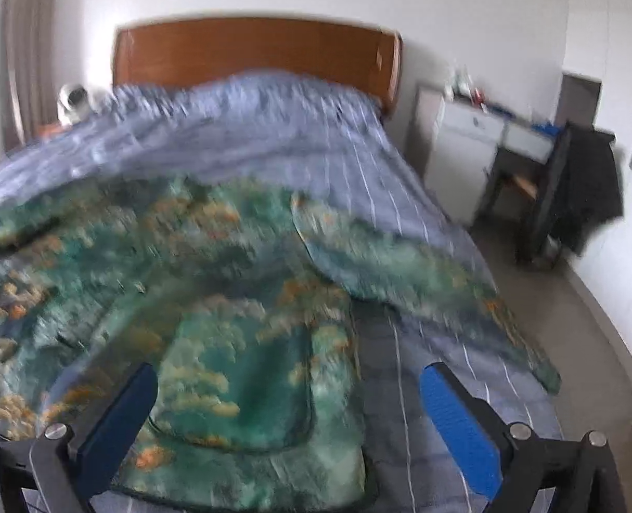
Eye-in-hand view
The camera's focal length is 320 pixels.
Tell me how far into the scene pixel (220, 394) sits, measured from the camera.
23.7 cm
Tell me how far into the scene pixel (280, 349) sits, measured from the camera.
28.6 cm
Tell me how far into the scene pixel (91, 434) sits, measured from the camera.
5.7 cm
